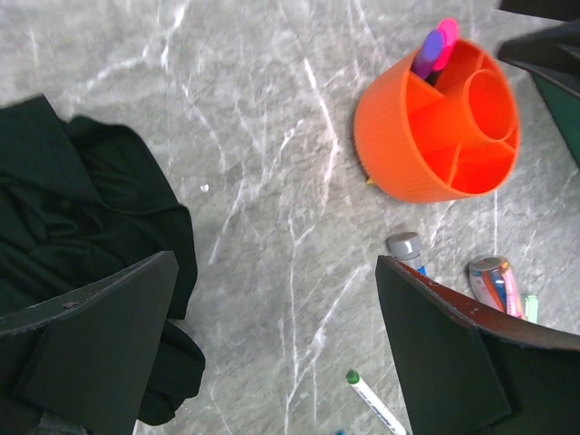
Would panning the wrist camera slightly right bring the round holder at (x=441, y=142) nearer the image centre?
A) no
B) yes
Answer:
B) yes
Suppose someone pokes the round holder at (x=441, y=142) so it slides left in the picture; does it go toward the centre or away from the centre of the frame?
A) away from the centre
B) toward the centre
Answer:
B) toward the centre
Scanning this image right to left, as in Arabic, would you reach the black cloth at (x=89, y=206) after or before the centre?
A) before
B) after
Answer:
B) after
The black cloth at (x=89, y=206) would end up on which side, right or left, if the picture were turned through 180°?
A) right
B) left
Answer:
A) right
